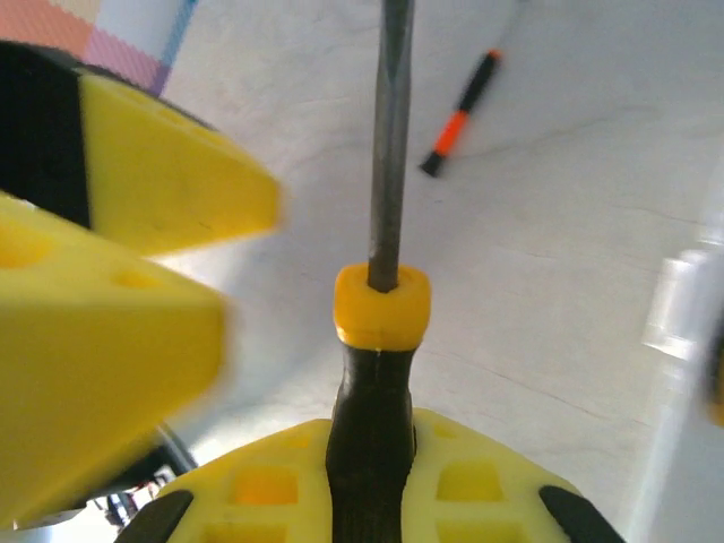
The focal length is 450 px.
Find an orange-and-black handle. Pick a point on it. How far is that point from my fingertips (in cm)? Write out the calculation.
Where the fingertips would meet: pixel (363, 440), depth ~ 9.3 cm
Orange-and-black handle: pixel (489, 65), depth ~ 30.6 cm
Forward = object depth - fingertip depth = 30.6 - 9.3 = 21.3 cm
Right of the fingertips ~ 9.0 cm
Down from the fingertips ~ -17.9 cm
Total distance = sqrt(forward**2 + right**2 + down**2) = sqrt(21.3**2 + 9.0**2 + (-17.9)**2) = 29.2 cm
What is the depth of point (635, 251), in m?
0.251
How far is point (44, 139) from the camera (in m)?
0.127
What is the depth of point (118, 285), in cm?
5.3
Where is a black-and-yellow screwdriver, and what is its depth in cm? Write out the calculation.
Position in the image: (380, 294)
Edge pixels: (343, 269), (423, 274)
Size in pixels = sqrt((423 - 343)**2 + (274 - 269)**2) = 80 px
True size ~ 1.3 cm
Distance from the camera = focal length * true size / size in pixels = 450 * 1.3 / 80 = 7.3 cm
